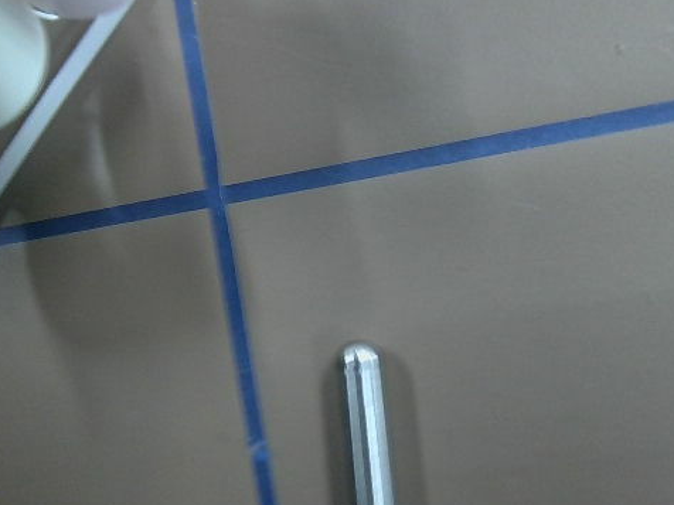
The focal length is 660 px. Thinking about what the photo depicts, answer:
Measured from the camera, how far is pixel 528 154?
31.4 cm

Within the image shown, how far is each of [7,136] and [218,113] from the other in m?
0.121

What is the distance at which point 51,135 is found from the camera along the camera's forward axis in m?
0.361

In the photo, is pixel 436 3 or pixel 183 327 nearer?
pixel 436 3

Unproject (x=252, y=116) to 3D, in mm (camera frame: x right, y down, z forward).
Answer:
(-43, -70, 339)

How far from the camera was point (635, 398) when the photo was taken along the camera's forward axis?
30.7cm

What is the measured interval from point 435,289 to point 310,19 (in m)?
0.149

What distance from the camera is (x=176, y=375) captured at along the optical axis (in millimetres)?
351

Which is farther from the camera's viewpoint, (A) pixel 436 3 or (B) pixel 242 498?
(B) pixel 242 498

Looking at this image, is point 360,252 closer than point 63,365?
Yes

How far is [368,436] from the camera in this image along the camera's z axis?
0.326 meters

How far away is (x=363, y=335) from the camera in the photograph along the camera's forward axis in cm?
33.1

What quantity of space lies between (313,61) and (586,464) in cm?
23.7

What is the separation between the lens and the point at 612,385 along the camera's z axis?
0.309m

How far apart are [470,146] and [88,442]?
0.259 meters

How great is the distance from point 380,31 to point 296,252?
117 mm

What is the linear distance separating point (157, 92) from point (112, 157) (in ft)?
0.141

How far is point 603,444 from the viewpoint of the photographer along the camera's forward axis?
1.018 ft

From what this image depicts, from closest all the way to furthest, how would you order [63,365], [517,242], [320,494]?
[517,242] < [320,494] < [63,365]

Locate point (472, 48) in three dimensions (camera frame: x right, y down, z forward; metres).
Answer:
(0.065, -0.097, 0.318)

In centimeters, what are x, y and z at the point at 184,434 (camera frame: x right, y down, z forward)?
(-8.2, 9.8, 35.0)

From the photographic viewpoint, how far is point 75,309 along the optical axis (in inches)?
14.21

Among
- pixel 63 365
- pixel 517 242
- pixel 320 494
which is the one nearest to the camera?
pixel 517 242
